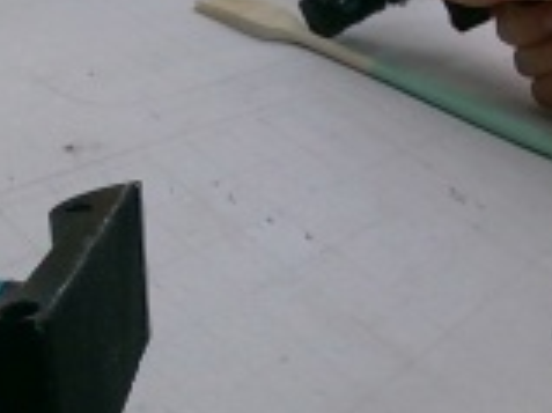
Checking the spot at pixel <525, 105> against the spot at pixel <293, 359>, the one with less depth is the spot at pixel <293, 359>.
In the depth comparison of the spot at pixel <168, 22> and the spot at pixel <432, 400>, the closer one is the spot at pixel <432, 400>.
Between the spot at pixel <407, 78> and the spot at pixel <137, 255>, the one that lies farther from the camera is the spot at pixel <407, 78>.
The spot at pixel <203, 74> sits 33.3 cm from the camera.
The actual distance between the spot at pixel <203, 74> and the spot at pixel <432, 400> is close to 18.5 cm.
